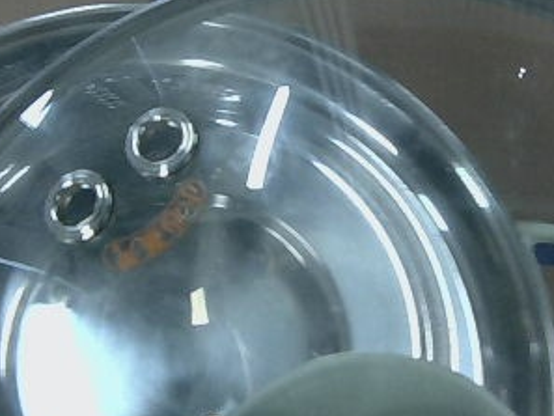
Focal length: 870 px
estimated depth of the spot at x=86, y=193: 22.1 centimeters
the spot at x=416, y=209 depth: 24.5 centimeters
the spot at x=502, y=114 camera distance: 40.5 centimeters
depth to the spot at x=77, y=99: 20.9 centimeters
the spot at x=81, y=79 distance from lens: 20.6 centimeters
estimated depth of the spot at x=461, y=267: 25.2 centimeters
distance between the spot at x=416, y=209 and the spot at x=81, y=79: 9.9 centimeters
